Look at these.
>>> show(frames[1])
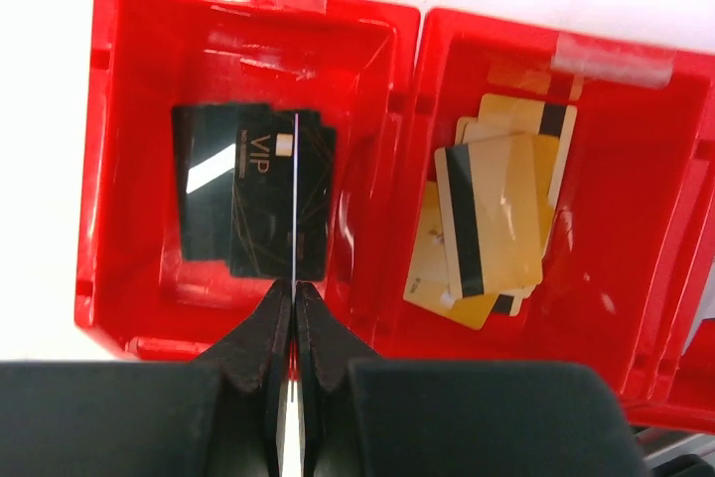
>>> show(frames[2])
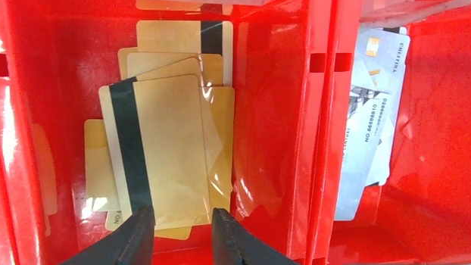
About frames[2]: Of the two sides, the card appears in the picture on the left.
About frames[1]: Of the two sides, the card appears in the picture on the right.
